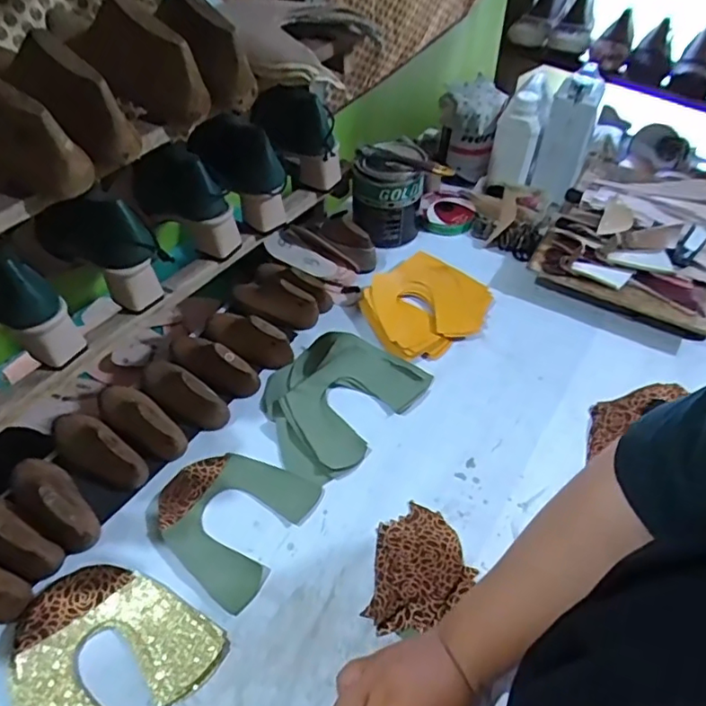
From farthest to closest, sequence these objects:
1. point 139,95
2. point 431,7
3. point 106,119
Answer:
point 431,7 > point 139,95 > point 106,119

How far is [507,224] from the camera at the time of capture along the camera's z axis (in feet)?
3.06

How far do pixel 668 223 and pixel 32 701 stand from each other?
97.0 centimetres

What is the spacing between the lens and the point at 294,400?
2.333 ft

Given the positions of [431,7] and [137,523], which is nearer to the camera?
[137,523]

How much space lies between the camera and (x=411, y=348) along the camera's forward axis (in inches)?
29.65

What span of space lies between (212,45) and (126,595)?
534 millimetres

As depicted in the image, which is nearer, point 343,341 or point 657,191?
point 343,341

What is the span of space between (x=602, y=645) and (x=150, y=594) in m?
0.42

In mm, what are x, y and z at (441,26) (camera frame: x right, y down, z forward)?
(240, -884, 1555)

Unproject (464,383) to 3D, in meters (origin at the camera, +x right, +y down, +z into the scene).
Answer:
(0.145, 0.040, 0.747)

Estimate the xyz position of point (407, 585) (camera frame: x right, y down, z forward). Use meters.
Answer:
(0.054, 0.230, 0.568)

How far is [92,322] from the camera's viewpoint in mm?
1008

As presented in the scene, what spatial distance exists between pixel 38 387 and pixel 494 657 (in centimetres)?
51.6

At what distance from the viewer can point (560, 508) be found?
453 mm

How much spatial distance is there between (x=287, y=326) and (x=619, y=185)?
0.60m

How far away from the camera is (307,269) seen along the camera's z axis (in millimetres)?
860

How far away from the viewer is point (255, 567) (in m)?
0.59

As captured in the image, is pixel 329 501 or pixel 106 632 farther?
pixel 329 501

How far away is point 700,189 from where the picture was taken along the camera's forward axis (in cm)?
96.9

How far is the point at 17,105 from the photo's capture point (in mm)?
444

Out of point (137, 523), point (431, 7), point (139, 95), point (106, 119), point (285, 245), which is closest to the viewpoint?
point (106, 119)

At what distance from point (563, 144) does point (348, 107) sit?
56.0 cm
